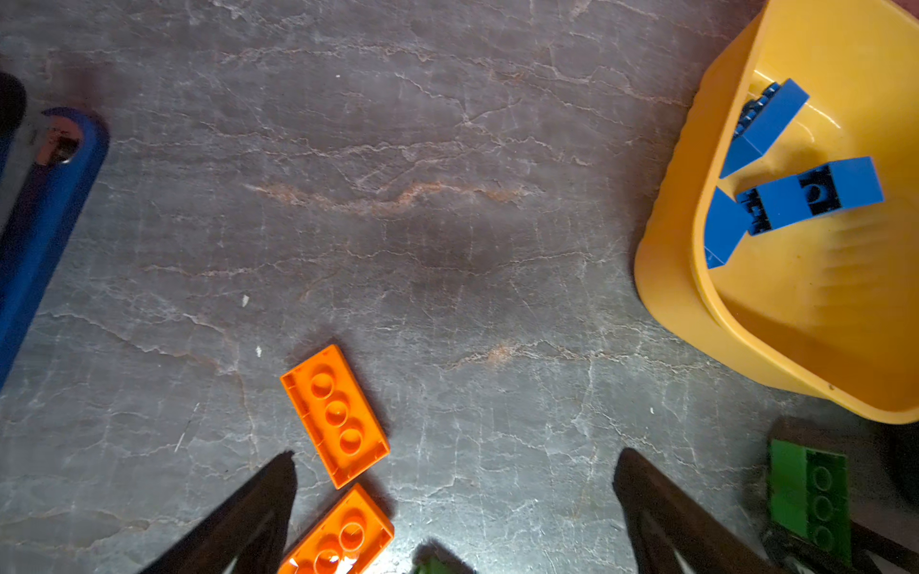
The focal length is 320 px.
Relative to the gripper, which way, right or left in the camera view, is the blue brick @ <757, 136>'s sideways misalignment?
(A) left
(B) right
(B) right
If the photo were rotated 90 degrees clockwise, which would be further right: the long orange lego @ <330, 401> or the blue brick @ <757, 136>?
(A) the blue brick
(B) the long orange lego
(A) the blue brick
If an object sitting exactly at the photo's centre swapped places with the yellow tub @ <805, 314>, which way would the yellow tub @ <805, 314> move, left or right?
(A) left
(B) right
(A) left
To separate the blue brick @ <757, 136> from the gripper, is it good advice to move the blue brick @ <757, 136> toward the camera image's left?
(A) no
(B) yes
(A) no
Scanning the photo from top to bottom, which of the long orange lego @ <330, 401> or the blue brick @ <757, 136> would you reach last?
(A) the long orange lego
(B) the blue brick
(A) the long orange lego
